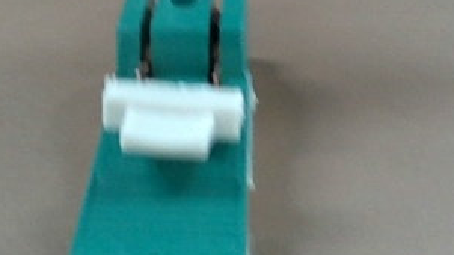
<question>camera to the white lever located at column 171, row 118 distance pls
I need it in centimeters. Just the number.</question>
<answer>15.7</answer>
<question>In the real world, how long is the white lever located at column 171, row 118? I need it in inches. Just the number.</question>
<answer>1.5</answer>
